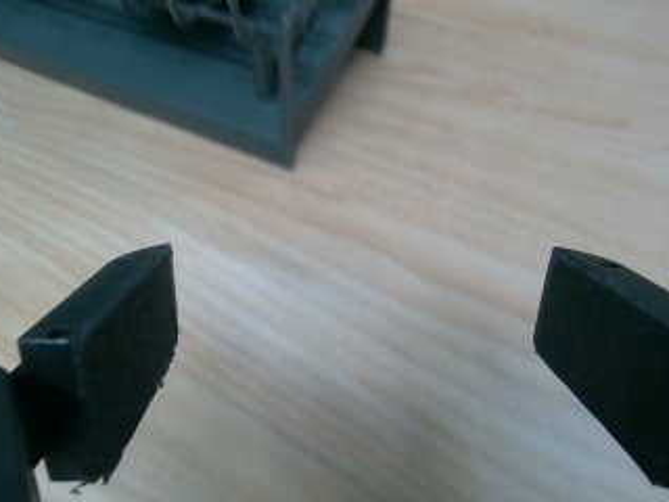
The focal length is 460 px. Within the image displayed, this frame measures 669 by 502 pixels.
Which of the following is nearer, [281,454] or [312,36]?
[281,454]

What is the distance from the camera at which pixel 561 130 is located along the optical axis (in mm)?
199

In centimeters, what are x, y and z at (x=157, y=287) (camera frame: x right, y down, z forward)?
(-3.2, 0.7, 8.1)

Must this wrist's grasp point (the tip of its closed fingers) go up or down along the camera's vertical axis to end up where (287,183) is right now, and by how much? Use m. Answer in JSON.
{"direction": "up", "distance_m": 0.033}

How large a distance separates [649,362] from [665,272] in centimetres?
11.0

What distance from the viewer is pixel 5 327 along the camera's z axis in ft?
0.461

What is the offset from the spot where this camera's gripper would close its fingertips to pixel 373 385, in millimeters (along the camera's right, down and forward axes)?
(8, 33, 21)

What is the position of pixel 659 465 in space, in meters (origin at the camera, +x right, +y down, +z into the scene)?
(0.047, 0.031, 0.068)

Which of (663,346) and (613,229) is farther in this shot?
(613,229)

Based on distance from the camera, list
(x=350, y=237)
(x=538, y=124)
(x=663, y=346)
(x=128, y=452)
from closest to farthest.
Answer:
1. (x=663, y=346)
2. (x=128, y=452)
3. (x=350, y=237)
4. (x=538, y=124)

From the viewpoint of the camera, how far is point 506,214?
17.1 cm

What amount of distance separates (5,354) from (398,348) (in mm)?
121

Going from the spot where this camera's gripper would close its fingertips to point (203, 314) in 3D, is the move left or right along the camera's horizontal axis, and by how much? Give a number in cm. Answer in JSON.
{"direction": "left", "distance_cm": 4.5}

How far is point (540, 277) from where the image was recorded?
0.511ft

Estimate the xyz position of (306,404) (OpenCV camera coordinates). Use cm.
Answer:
(-0.8, 4.4, 13.0)

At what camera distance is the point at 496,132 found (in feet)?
0.650

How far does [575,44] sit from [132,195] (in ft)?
0.747

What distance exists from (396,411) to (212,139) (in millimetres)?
130

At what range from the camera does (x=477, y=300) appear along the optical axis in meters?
0.150

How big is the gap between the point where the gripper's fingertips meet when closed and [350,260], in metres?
0.046

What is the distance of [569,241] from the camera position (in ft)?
0.540

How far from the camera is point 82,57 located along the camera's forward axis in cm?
20.1

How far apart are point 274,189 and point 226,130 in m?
0.031

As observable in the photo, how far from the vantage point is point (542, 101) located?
0.211m

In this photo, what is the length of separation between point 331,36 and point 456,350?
13.0 centimetres

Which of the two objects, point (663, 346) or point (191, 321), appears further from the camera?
point (191, 321)

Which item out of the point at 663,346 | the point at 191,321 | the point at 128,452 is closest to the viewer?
the point at 663,346
